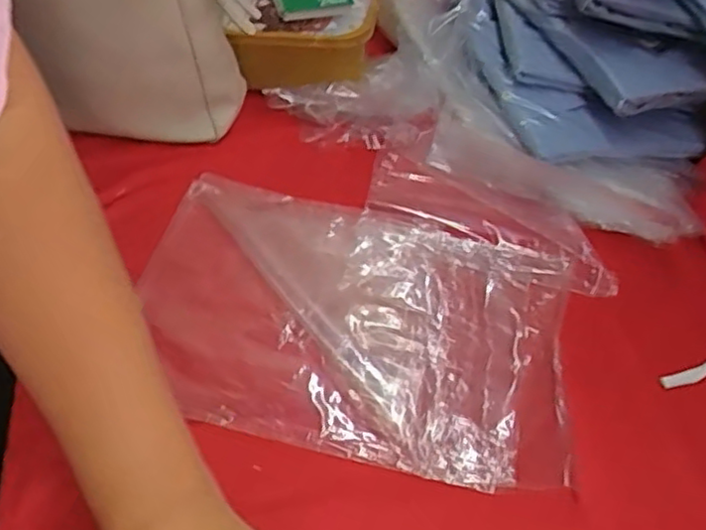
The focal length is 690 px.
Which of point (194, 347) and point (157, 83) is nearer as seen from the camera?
point (194, 347)

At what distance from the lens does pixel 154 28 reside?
1.955 ft

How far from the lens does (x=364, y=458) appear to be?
485 millimetres

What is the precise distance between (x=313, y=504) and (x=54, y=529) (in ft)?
0.545

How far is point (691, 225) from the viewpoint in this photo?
645mm

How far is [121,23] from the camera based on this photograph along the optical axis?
605 mm

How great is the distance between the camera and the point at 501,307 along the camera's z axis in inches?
23.06

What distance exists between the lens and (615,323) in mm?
587

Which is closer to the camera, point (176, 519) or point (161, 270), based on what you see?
point (176, 519)

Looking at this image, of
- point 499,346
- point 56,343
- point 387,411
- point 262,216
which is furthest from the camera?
point 262,216

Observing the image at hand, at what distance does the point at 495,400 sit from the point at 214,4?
0.408 meters

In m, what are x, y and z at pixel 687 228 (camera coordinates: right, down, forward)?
(0.315, -0.034, 0.645)

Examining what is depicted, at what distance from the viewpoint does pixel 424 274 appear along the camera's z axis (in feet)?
1.977

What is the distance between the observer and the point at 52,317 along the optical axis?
12.63 inches

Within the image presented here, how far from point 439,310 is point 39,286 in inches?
13.35

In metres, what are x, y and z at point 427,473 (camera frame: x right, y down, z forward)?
(0.053, 0.147, 0.481)

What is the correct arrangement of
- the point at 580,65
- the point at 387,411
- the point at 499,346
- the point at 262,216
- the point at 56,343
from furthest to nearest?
1. the point at 580,65
2. the point at 262,216
3. the point at 499,346
4. the point at 387,411
5. the point at 56,343

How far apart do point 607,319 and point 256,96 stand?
0.410 m

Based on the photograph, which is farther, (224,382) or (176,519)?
(224,382)

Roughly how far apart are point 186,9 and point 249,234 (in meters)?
0.196

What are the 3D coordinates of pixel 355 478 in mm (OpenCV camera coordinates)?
(2, 149, 477)

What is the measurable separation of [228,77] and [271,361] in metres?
0.290

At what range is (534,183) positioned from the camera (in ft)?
2.211
